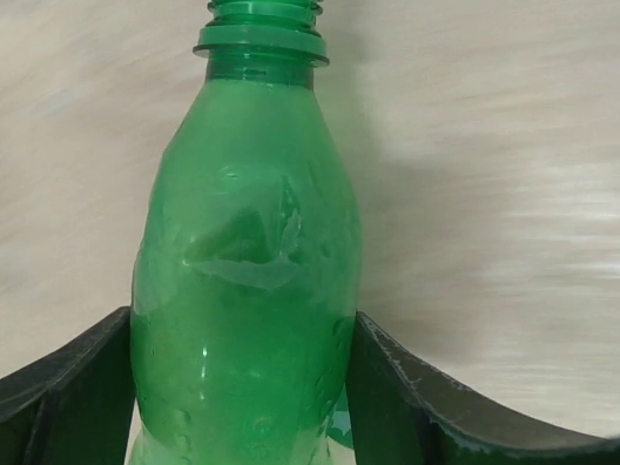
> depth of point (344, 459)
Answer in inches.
6.7 in.
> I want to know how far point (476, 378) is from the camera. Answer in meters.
0.155 m.
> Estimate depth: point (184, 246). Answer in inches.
4.0 in.
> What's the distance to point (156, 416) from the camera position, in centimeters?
11.5 cm.
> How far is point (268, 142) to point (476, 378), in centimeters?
9.9 cm.
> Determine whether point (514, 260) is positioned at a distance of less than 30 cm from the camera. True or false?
True.
